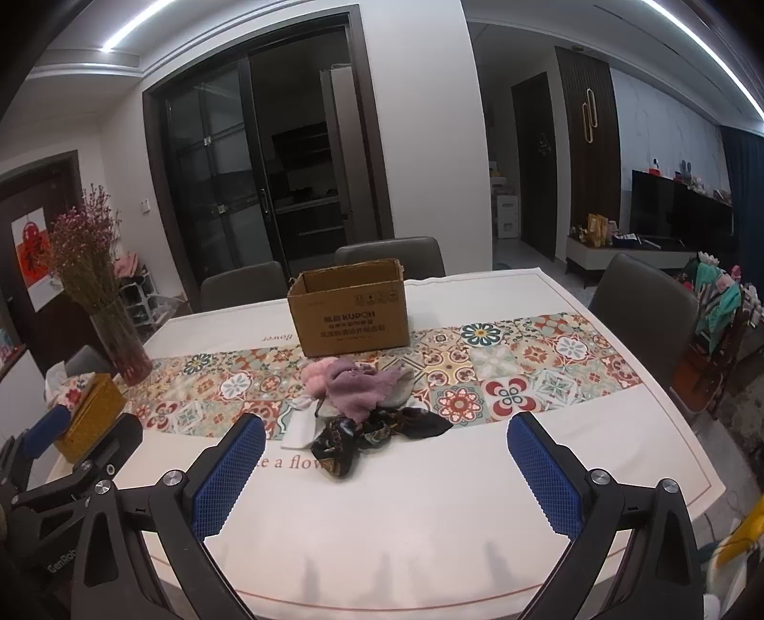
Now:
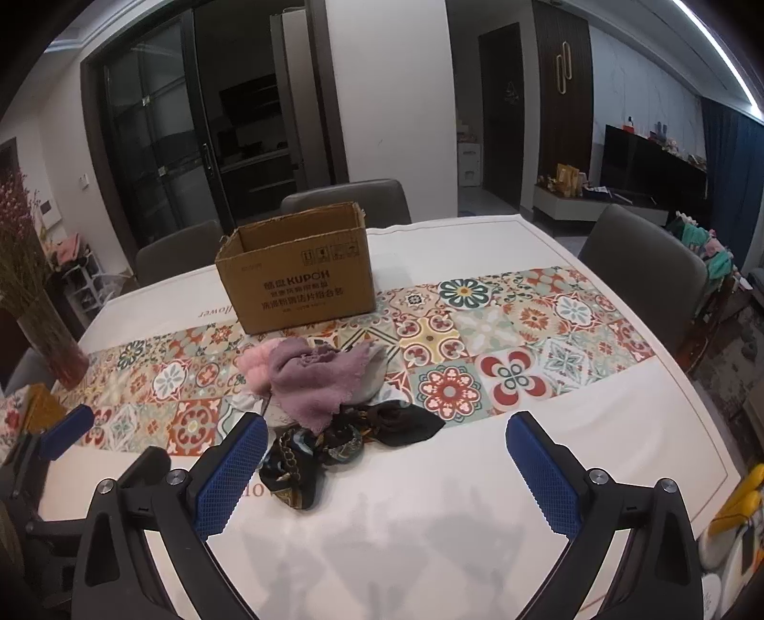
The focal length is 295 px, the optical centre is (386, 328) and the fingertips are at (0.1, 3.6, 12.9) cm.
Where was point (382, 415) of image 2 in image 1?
[406, 414]
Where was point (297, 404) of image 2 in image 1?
[345, 402]
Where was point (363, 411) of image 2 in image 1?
[393, 413]
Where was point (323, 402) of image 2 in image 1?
[364, 401]
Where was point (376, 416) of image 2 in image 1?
[401, 415]
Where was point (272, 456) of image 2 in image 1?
[323, 435]
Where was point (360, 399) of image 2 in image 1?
[391, 404]
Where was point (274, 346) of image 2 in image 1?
[331, 362]
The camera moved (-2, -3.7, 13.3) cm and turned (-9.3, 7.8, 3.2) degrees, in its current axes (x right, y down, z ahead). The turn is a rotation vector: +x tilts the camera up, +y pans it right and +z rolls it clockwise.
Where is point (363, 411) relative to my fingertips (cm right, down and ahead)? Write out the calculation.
Match in image 1: (393, 413)
Lens distortion: small
With the camera's turn undone = (393, 413) rotated by (9.3, -7.8, -3.2) degrees = (356, 364)
Shift in y = 364 - 411 = -47 px
Pixels from centre = 364 - 328 = 36 px
Depth = (focal length × move down - pixels from centre × move ahead) / shift = (295 × (-3.7) - 36 × 13.3) / (-47) = (-1091.5 - 478.8) / (-47) = -1570.3 / (-47) = 33.4 cm
Right of the camera ≈ -2.7 cm
Down from the camera ≈ 9.7 cm
Offset = (right, down, depth) - fingertips = (-2.7, 9.7, 33.4) - (0.1, 3.6, 12.9) = (-2.8, 6.1, 20.5) cm
Between the fingers? no
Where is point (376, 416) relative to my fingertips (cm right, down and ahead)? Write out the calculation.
Match in image 1: (401, 415)
Lens distortion: small
With the camera's turn undone = (401, 415) rotated by (9.3, -7.8, -3.2) degrees = (364, 365)
Shift in y = 365 - 416 = -51 px
Pixels from centre = 365 - 328 = 37 px
Depth = (focal length × move down - pixels from centre × move ahead) / shift = (295 × (-3.7) - 37 × 13.3) / (-51) = (-1091.5 - 492.1) / (-51) = -1583.6 / (-51) = 31.1 cm
Right of the camera ≈ -1.2 cm
Down from the camera ≈ 9.5 cm
Offset = (right, down, depth) - fingertips = (-1.2, 9.5, 31.1) - (0.1, 3.6, 12.9) = (-1.3, 5.9, 18.2) cm
Between the fingers? no
